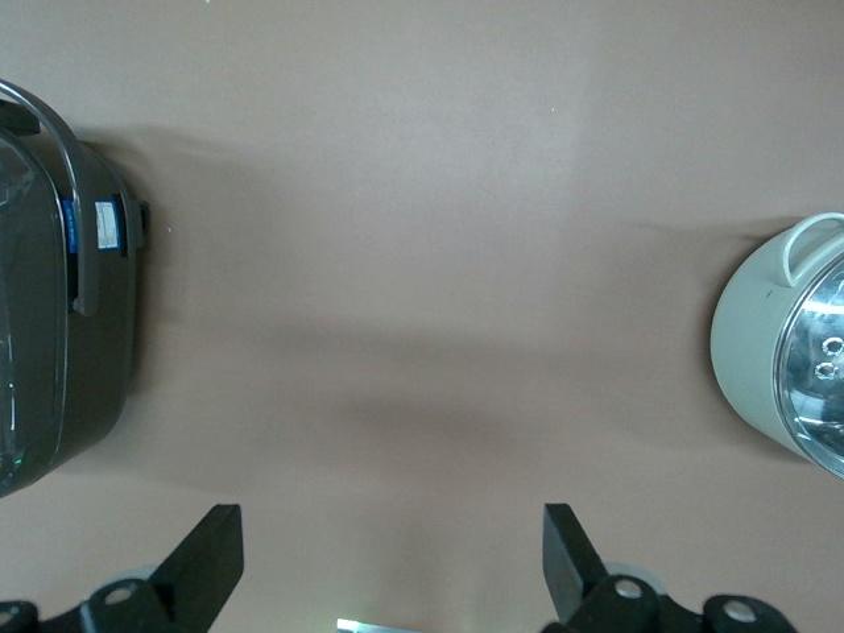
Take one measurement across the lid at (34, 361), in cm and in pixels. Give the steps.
Actual size ≈ 29.0 cm
Endpoints: (34, 160), (34, 478)
Size in pixels = 478 - 160 = 318 px
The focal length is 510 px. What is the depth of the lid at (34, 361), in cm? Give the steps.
Distance from the camera = focal length * actual size / size in pixels = 510 * 29.0 / 318 = 46.5 cm
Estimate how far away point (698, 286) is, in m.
0.558
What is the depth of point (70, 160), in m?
0.429
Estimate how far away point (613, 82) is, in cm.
52.4
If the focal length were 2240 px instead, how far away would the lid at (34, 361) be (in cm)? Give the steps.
Distance from the camera = focal length * actual size / size in pixels = 2240 * 29.0 / 318 = 204.3 cm
